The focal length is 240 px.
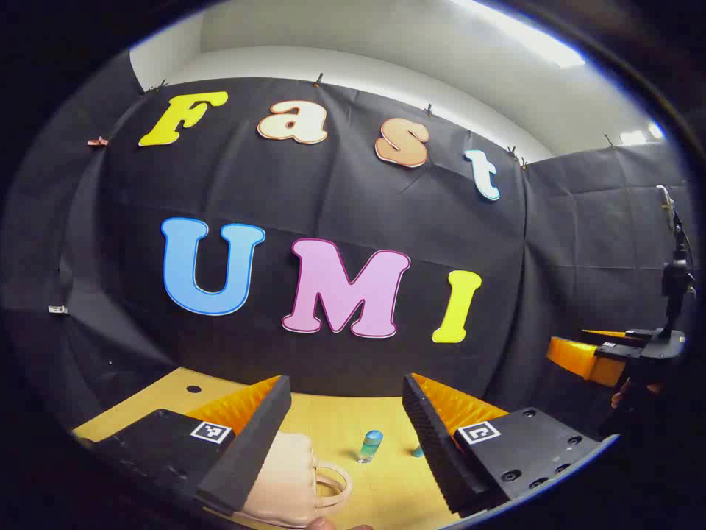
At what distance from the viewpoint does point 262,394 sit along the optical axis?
10.3cm

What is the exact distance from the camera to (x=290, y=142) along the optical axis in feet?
2.14

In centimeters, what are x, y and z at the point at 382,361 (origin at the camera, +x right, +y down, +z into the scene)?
(9.6, 35.7, 70.4)

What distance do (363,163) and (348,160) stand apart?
0.172 ft

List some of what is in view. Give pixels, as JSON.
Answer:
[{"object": "pink suitcase", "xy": [290, 482]}]

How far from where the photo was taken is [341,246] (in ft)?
2.21

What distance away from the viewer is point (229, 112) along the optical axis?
0.60m

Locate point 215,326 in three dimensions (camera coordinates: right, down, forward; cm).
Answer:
(-43.4, 21.8, 62.7)

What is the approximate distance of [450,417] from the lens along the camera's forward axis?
3.04 inches

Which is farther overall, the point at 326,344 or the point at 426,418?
the point at 326,344

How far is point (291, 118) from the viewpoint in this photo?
2.136ft

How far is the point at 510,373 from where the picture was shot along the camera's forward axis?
719mm

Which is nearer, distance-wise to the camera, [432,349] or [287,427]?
[287,427]

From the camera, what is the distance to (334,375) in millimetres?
697

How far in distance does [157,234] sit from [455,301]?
3.364 feet

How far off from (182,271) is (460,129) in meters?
1.19

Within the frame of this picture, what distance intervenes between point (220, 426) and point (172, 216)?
761mm

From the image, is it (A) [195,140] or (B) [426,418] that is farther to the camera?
(A) [195,140]
